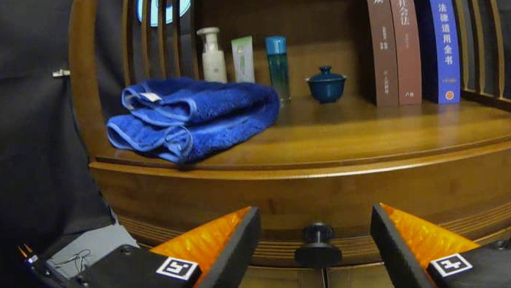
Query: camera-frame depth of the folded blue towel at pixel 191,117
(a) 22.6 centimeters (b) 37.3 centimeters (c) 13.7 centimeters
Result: (a)
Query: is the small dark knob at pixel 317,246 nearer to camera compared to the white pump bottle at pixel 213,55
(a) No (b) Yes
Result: (b)
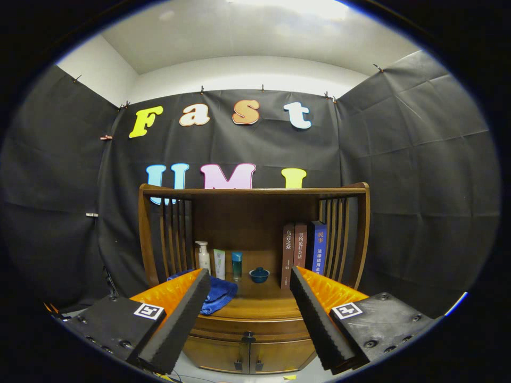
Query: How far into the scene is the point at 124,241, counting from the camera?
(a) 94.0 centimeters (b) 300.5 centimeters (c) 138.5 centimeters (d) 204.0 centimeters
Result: (a)
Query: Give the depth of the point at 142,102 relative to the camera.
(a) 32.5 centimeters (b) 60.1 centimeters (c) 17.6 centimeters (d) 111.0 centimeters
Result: (d)
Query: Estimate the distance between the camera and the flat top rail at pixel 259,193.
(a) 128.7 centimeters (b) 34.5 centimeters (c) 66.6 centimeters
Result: (b)
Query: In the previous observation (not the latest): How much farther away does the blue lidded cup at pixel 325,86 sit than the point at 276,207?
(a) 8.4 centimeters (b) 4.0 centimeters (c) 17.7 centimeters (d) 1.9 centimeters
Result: (c)
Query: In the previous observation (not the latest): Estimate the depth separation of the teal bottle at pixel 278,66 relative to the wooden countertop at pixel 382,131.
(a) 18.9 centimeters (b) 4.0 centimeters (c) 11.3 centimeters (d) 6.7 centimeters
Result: (a)
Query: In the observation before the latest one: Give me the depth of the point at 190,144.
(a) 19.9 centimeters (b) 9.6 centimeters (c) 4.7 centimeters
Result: (a)
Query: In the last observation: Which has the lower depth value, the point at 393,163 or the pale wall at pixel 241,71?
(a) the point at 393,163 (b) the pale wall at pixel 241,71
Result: (a)
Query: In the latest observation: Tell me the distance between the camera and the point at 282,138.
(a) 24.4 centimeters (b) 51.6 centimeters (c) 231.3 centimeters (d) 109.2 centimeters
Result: (d)
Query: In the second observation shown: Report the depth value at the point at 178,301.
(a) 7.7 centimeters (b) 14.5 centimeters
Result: (a)
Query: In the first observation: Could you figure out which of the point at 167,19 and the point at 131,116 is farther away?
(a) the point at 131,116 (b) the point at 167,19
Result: (b)
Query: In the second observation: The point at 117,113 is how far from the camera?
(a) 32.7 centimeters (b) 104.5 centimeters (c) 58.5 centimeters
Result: (b)
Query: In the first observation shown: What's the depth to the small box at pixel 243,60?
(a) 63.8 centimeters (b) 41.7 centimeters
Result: (b)
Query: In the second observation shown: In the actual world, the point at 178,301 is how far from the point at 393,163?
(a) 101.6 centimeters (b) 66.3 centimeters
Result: (a)
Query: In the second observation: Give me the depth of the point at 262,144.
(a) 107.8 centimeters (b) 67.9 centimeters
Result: (a)
